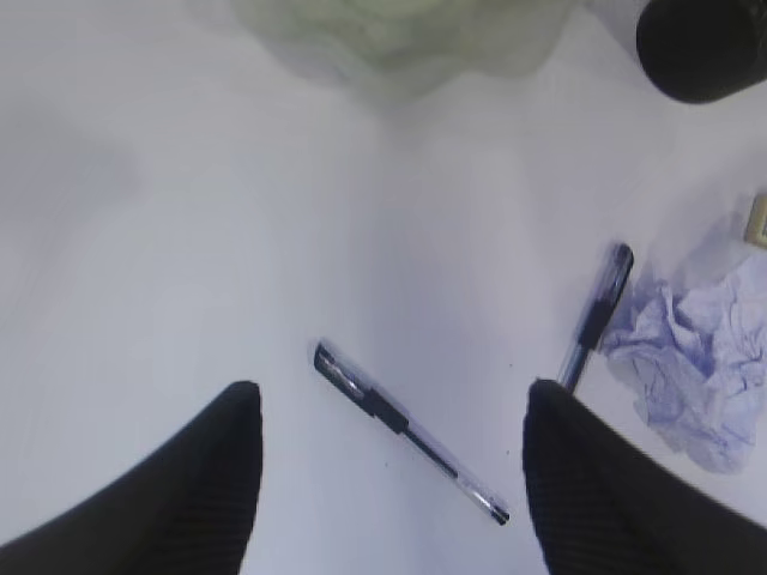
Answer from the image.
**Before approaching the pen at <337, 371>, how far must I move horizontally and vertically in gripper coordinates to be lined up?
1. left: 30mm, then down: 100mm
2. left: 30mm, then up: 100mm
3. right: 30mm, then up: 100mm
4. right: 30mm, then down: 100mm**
1

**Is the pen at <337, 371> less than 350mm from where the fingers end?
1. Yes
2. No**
1

